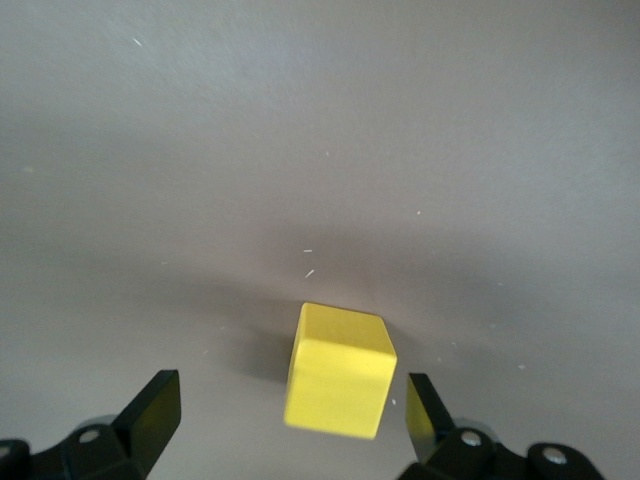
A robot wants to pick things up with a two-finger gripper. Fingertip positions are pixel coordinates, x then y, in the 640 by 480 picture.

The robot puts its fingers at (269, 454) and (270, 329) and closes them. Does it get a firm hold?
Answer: No

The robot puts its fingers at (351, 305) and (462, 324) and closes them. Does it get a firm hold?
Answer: No

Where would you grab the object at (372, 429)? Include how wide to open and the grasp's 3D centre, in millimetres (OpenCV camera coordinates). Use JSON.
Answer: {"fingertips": [[275, 348], [396, 371]], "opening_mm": 71, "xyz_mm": [8, 68, 221]}

